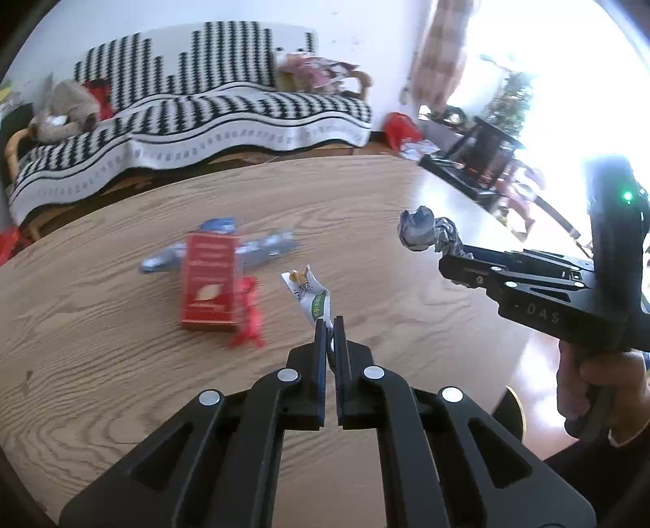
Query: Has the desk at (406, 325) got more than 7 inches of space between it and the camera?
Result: Yep
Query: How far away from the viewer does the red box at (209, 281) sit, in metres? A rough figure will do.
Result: 0.21 metres
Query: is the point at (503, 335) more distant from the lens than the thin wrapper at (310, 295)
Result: Yep
